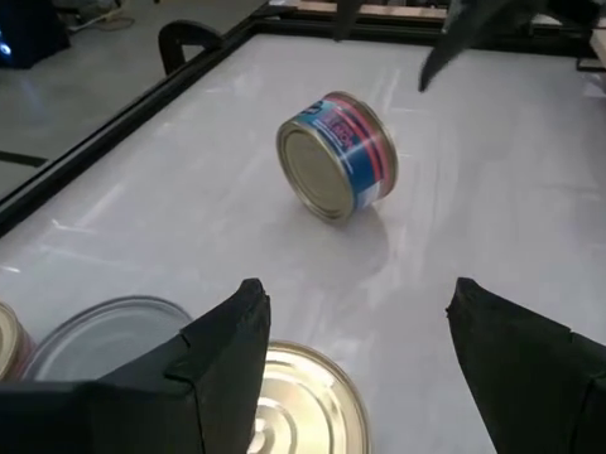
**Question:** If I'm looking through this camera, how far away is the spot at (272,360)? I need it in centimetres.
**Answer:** 18.4

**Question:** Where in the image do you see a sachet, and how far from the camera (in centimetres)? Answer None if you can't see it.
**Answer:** None

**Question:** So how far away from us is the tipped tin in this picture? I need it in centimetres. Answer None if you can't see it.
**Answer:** 25.1

